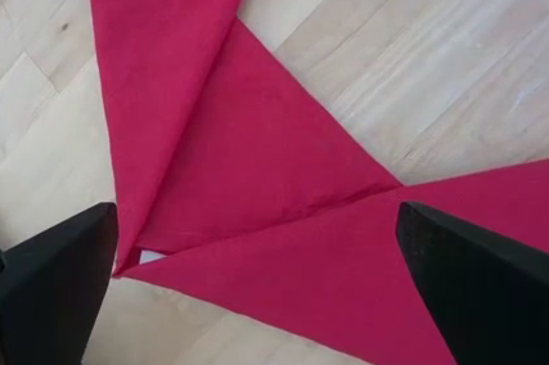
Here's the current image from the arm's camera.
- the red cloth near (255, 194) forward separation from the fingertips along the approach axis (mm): 128
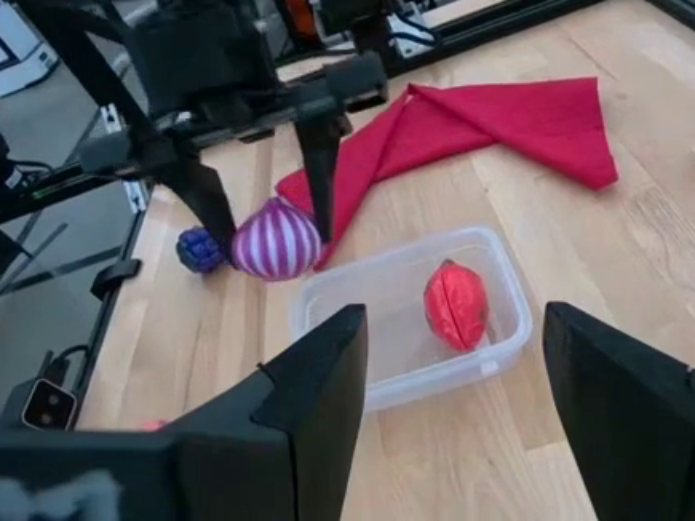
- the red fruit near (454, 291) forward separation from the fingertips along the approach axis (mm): 244
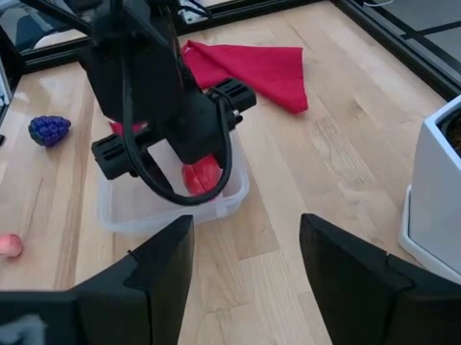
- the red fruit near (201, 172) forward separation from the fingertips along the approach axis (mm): 250
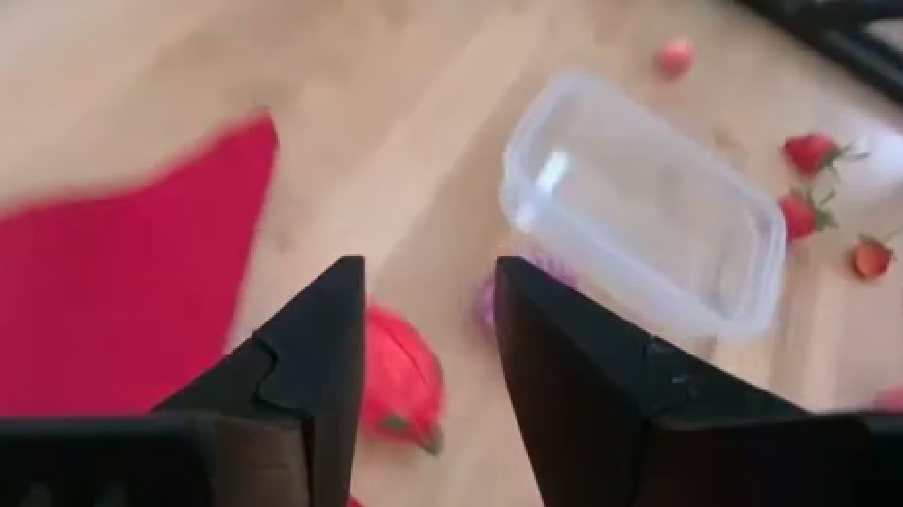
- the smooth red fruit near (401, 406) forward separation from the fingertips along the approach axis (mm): 126
